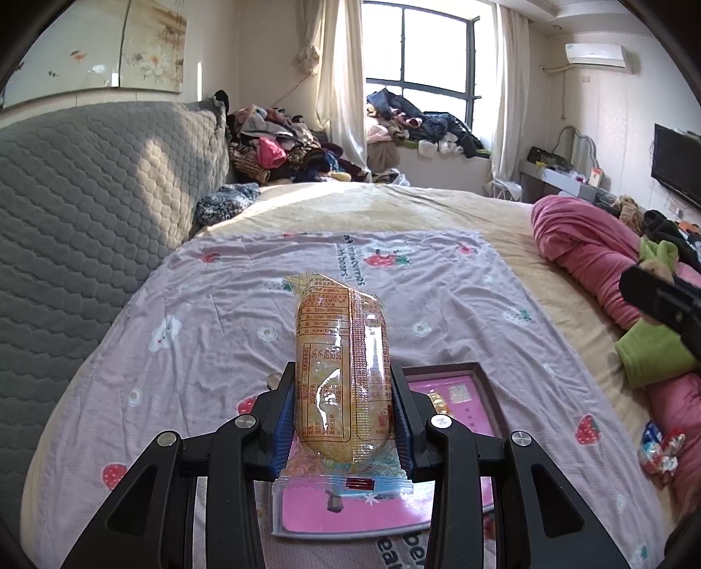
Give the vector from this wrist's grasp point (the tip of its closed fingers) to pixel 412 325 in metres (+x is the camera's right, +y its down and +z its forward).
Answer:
(0.120, 0.011, 0.349)

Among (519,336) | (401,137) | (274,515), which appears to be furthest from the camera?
(401,137)

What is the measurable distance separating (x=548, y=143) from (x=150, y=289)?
3713mm

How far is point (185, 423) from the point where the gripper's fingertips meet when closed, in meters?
0.326

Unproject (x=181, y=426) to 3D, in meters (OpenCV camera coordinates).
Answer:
(-0.237, 0.182, 0.306)

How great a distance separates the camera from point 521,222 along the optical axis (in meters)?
1.064

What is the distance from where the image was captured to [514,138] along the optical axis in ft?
6.711

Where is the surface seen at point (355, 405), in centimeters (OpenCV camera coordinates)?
(0.3, 3.8, 9.3)

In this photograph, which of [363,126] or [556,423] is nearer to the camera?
[556,423]

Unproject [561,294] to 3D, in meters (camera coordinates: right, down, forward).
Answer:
(0.606, -0.016, 0.587)

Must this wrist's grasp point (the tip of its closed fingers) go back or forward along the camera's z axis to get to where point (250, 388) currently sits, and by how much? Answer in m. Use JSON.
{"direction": "forward", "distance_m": 0.244}

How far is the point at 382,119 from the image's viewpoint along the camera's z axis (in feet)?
7.180

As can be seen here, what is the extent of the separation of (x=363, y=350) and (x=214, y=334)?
1.409 ft

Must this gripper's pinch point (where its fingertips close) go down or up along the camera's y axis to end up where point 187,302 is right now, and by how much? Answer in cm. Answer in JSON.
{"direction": "up", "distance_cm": 3.0}

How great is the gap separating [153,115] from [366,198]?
39.83 inches

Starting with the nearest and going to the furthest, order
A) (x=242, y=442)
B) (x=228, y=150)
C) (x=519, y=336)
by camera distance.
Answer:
(x=242, y=442)
(x=519, y=336)
(x=228, y=150)

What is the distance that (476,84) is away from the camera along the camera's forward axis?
226.9cm

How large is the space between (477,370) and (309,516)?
318mm

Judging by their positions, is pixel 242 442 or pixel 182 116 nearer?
pixel 242 442

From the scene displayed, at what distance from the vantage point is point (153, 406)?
319mm

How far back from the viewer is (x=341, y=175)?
1662mm

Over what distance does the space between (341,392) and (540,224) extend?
95.7 centimetres

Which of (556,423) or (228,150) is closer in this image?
(556,423)

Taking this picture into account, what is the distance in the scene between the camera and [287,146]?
1.492 m

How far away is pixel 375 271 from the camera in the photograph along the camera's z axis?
62.8 centimetres

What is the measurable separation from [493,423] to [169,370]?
51.9 cm

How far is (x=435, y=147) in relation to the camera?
7.447 feet
